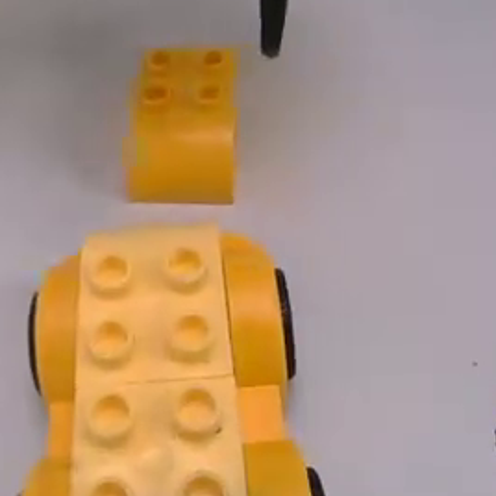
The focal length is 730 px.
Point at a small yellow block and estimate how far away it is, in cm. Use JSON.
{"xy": [180, 147], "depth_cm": 21.3}
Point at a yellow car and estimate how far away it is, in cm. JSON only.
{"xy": [171, 474], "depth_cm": 12.9}
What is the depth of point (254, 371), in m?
0.157
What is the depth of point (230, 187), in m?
0.216
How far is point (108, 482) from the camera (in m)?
0.127
